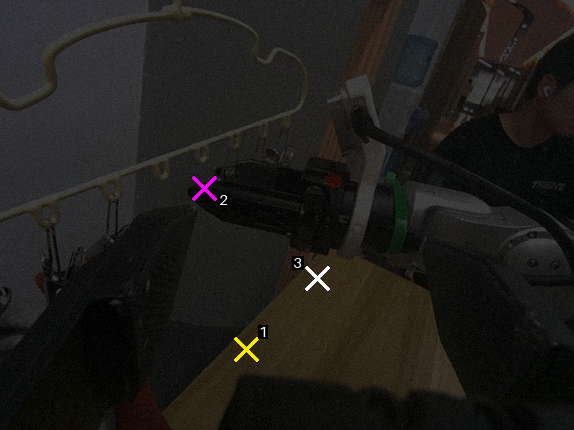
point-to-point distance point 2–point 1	29.5 centimeters
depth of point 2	22.4 centimeters
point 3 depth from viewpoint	62.8 centimeters
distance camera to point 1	45.2 centimeters
